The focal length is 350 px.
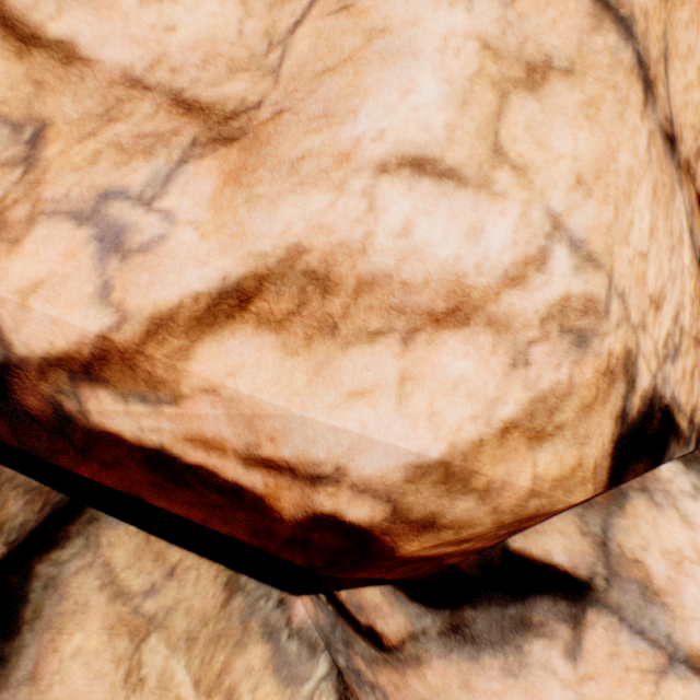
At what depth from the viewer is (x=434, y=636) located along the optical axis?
3250mm

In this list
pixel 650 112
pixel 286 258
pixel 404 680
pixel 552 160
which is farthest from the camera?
pixel 404 680

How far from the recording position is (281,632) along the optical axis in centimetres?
432

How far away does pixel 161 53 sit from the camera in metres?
2.49

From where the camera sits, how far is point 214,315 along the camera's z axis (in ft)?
6.38

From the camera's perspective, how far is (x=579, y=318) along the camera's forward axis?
224 cm

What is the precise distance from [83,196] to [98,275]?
0.61 m

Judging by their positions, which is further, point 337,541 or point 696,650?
point 696,650

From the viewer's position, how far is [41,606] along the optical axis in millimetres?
3779

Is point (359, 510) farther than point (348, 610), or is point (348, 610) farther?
point (348, 610)

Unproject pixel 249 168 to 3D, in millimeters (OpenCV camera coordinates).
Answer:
(-657, -1189, 2299)

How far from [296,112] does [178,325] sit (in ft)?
5.36

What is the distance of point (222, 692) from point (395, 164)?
17.4 feet

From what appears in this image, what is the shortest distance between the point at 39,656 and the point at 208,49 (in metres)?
5.83

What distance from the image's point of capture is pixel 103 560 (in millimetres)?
4176

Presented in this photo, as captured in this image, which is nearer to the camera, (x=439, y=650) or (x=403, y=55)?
(x=403, y=55)

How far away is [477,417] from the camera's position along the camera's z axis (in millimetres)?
2008

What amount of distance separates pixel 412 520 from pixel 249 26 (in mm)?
3706

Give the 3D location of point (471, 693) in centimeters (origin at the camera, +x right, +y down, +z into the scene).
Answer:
(108, 305, 310)

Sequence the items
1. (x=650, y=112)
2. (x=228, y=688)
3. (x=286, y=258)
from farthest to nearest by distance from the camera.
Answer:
(x=228, y=688) → (x=650, y=112) → (x=286, y=258)

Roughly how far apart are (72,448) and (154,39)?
294 cm

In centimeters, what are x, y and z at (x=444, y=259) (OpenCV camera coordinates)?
(55, -53, 204)

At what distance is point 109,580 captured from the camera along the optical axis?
160 inches
